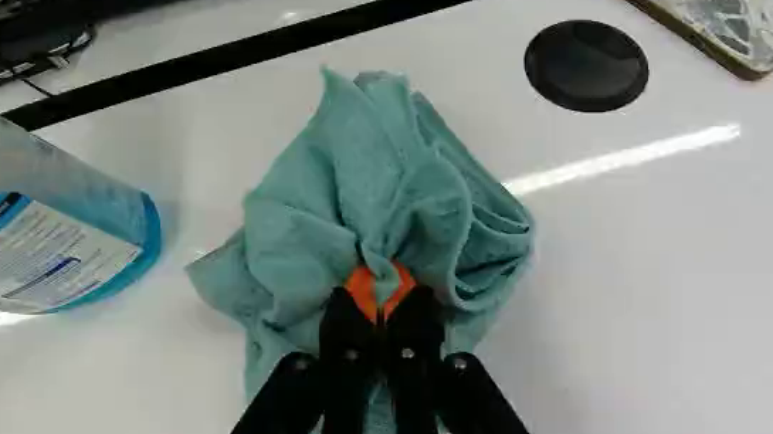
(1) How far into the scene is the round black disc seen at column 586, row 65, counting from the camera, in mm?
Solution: 259
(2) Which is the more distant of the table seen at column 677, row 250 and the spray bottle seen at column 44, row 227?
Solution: table
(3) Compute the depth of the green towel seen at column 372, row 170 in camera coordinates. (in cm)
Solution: 15.4
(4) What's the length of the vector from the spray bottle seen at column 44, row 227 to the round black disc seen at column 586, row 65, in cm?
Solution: 35.9
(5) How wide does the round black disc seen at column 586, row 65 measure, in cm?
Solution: 9.0
